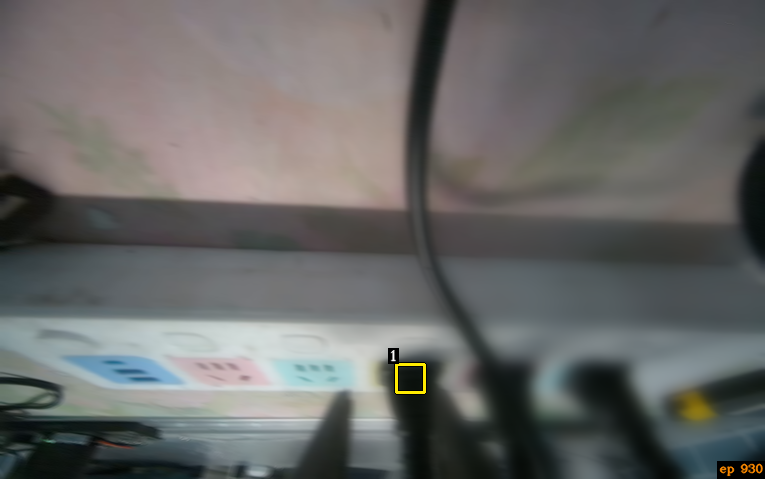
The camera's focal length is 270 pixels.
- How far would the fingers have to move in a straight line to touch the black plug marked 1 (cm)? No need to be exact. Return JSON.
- {"result_cm": 2}
